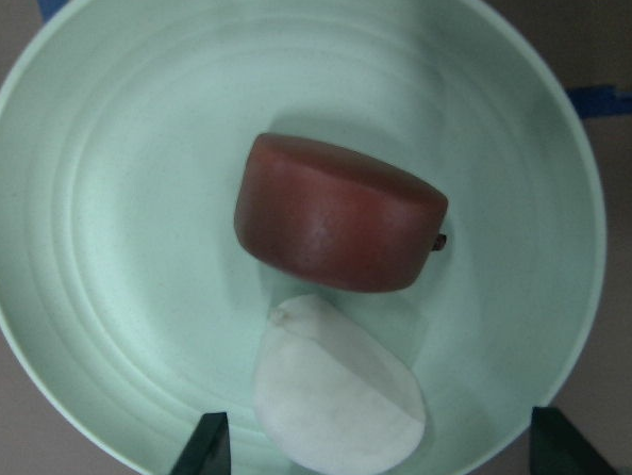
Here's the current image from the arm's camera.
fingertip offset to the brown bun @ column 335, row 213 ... 1 centimetre to the left, then 7 centimetres up, then 2 centimetres back.
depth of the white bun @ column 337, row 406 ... 17 centimetres.
